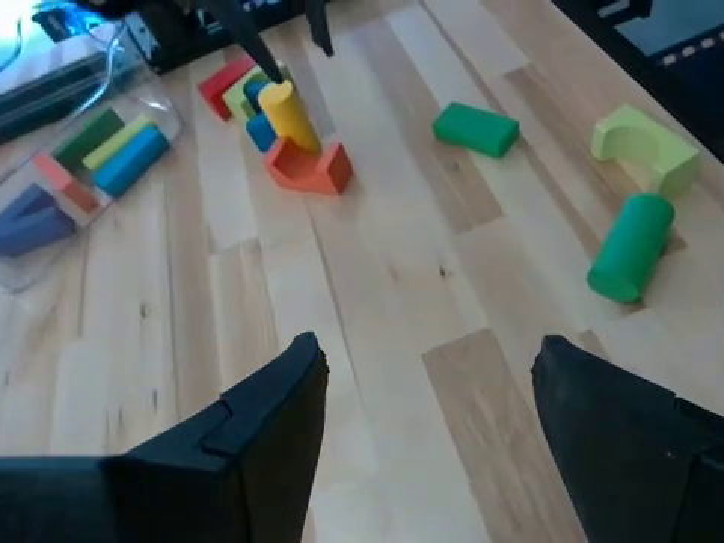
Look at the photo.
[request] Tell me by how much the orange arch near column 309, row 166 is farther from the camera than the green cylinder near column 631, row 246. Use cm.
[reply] 13.1
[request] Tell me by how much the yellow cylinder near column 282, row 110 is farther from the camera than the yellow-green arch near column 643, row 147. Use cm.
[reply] 7.5
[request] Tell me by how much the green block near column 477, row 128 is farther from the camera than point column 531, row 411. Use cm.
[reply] 10.3
